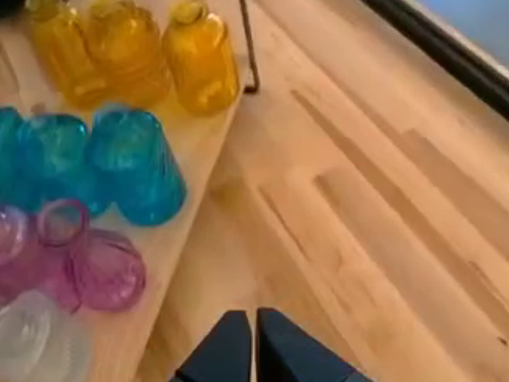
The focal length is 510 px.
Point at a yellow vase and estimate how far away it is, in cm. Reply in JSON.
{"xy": [197, 39], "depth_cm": 43.8}
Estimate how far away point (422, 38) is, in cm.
53.1
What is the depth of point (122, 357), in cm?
39.6
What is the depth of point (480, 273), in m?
0.409
